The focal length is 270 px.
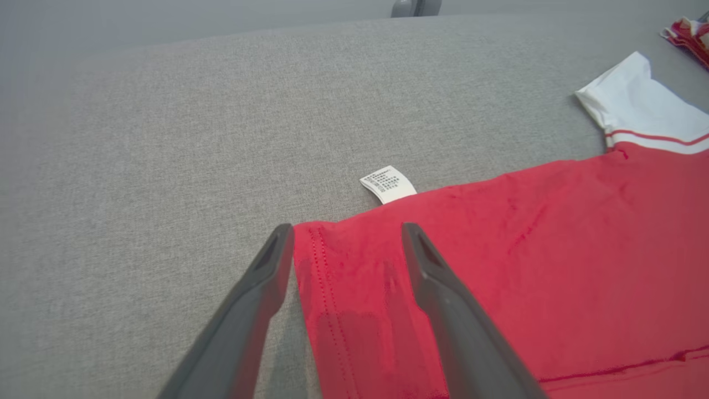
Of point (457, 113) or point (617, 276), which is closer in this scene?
point (617, 276)

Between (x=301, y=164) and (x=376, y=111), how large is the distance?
0.256 ft

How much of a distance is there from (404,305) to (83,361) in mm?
172

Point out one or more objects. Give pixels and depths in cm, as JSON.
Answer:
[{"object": "garment", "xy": [527, 249], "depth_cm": 16.9}]

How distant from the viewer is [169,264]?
0.159m

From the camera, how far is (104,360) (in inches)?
5.35

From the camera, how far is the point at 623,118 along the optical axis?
229 millimetres

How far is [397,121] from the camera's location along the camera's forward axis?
0.218 meters

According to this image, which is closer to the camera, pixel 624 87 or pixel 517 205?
pixel 517 205

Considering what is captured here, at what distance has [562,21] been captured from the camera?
1.113 feet

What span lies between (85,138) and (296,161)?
0.167 meters

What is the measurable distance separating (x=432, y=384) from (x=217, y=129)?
21.7 cm

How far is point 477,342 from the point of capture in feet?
0.197

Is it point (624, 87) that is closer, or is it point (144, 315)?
point (144, 315)

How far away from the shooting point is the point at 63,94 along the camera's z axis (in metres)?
0.229

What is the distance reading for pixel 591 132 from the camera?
22.9 centimetres

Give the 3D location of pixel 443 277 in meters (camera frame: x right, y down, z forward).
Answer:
(0.026, 0.024, 0.077)

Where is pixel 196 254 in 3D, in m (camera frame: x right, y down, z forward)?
(-0.093, 0.036, 0.162)
